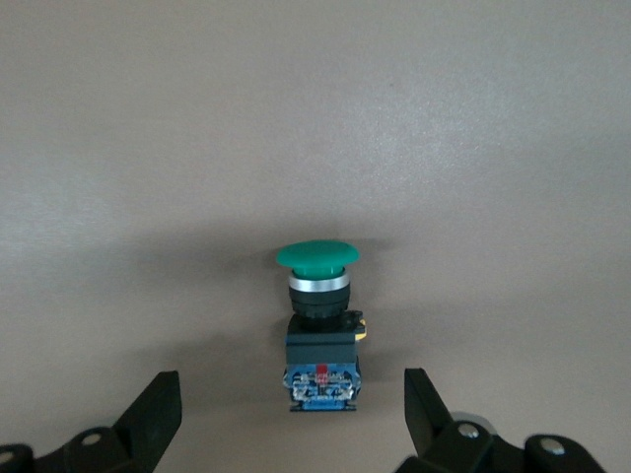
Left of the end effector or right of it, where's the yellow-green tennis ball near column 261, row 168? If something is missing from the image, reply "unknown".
unknown
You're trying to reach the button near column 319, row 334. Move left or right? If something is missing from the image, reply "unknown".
Right.
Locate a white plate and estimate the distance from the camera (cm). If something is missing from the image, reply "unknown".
unknown
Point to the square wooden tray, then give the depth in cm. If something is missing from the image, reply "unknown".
unknown
